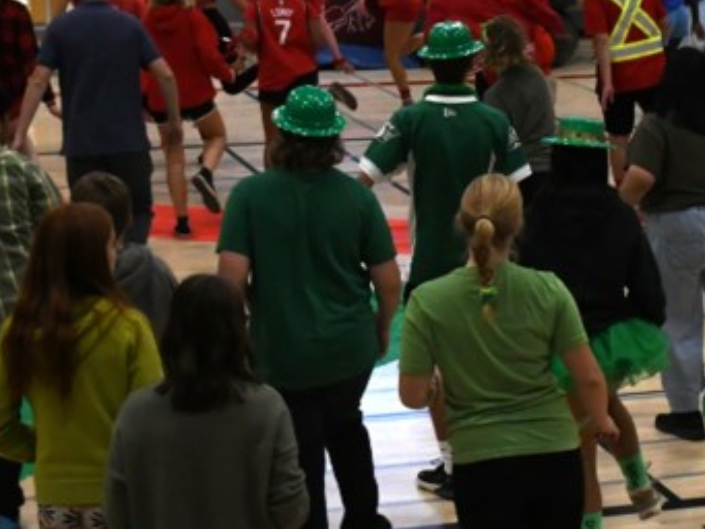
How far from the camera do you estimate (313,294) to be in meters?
5.82

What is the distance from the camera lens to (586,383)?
509 cm

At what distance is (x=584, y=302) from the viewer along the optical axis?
6.03m

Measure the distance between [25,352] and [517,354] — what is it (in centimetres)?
125

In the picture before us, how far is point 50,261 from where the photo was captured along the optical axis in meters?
4.66

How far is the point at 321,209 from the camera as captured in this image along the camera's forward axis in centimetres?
577

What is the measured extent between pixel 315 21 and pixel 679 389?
436cm

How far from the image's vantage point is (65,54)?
8890 mm

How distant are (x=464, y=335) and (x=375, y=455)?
2.96 m

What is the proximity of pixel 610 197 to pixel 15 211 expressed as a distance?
1.84 m

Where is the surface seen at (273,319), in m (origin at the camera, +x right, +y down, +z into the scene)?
(-0.23, 0.16, 5.84)

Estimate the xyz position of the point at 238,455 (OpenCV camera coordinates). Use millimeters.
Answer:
(-245, 416, 4304)

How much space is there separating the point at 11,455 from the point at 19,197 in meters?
1.43

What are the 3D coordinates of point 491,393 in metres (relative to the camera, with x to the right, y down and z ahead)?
(0.36, 0.34, 5.07)

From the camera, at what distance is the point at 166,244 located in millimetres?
11458

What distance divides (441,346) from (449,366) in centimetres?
6

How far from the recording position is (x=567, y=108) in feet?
53.1

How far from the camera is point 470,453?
5.07 meters
